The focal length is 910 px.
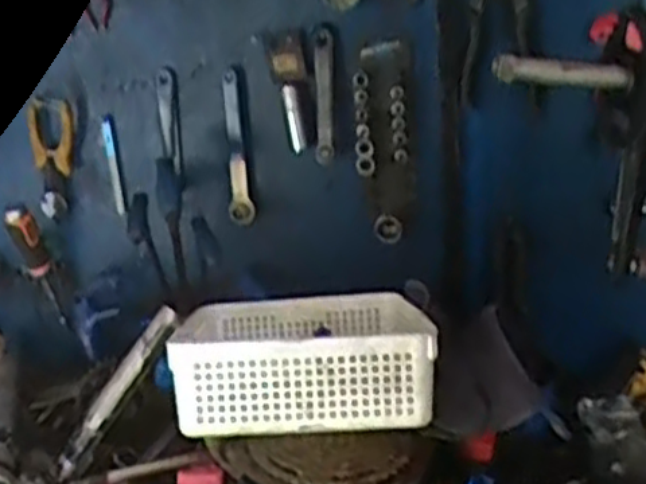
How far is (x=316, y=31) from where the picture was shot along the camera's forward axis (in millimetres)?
1070

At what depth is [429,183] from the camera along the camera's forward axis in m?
1.12

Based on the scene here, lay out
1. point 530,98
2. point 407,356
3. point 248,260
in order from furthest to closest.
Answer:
point 248,260 → point 530,98 → point 407,356

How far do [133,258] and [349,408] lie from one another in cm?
46.2

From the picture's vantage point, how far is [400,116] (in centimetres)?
106.6

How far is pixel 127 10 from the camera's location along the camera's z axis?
1.12m

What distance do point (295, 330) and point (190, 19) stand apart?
399 mm

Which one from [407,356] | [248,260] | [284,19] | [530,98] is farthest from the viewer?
[248,260]

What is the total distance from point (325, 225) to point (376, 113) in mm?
158

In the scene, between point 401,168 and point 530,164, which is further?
point 401,168

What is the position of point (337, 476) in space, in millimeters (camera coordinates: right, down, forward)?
(13, 223, 871)

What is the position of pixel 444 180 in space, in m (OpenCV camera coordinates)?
(0.147, -0.074, 1.113)

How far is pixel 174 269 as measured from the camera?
1.15m

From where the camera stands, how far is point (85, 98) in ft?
3.82

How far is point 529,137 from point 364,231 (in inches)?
9.89

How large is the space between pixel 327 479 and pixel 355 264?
0.35 metres

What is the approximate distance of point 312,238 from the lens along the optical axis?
3.784ft

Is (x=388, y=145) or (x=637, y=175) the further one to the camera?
(x=388, y=145)

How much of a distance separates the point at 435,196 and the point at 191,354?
1.447ft

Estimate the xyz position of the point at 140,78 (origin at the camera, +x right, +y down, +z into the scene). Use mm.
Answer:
(-230, -206, 1145)

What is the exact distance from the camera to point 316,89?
109.8cm

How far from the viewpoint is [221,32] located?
109.8 centimetres

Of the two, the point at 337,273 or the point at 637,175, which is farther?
the point at 337,273
